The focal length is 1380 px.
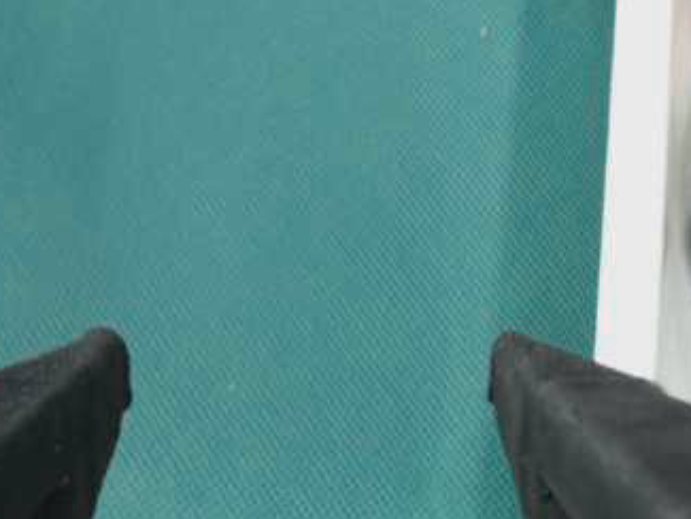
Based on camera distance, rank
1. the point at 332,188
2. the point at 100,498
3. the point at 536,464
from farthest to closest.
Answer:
the point at 332,188 > the point at 100,498 > the point at 536,464

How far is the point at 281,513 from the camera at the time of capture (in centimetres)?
25.6

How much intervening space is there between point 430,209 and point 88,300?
71mm

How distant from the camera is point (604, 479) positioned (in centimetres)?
11.6

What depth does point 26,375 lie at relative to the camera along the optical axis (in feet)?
0.43

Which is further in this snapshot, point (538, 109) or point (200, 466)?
point (538, 109)

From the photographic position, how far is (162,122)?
288mm

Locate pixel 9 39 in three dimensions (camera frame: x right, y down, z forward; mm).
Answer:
(-71, -46, 293)

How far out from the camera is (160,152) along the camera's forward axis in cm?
28.5

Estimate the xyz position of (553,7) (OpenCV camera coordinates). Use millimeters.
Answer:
(45, -55, 305)

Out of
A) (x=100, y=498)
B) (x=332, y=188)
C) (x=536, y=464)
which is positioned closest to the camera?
(x=536, y=464)

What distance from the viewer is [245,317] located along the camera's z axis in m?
0.27

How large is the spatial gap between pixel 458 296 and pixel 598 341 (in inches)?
1.92

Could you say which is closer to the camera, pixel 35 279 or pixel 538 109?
pixel 35 279

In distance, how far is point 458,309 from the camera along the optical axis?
0.28 meters

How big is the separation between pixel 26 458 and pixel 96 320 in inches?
5.89

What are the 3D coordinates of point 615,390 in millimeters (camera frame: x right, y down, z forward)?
(25, 12, 127)

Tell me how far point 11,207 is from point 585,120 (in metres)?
0.12

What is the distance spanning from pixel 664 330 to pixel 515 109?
0.06 meters

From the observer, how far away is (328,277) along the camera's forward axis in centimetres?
27.6

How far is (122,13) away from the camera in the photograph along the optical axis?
297 millimetres

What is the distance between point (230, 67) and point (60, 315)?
0.07 metres

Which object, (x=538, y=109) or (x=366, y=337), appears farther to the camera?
(x=538, y=109)
